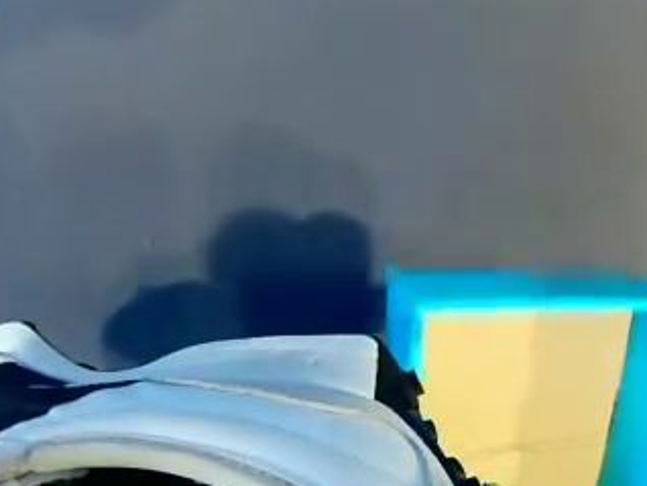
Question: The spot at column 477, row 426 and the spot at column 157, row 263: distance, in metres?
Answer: 0.387

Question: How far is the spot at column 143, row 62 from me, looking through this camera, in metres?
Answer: 0.398

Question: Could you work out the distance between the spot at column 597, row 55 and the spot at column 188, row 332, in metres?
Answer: 0.529

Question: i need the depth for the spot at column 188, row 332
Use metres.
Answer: 0.424

